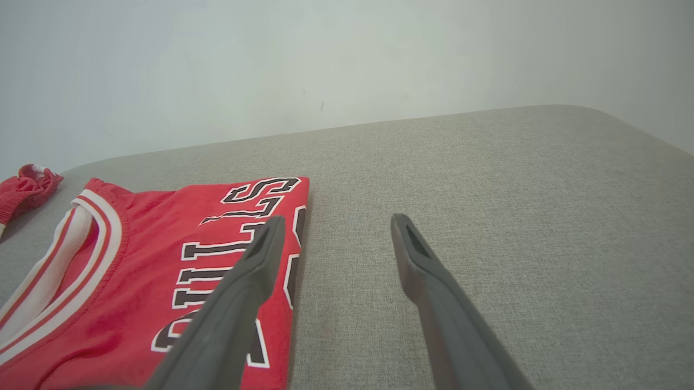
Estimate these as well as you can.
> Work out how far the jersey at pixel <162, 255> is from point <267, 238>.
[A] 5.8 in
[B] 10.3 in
[A]
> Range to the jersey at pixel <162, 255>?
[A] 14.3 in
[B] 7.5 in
[B]
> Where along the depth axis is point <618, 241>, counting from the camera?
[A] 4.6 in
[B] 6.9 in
[B]
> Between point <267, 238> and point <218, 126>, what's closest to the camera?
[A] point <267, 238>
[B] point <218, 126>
[A]
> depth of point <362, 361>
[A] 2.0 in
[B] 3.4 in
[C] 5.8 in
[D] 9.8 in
[C]
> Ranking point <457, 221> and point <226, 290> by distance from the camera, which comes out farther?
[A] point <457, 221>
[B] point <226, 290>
[A]
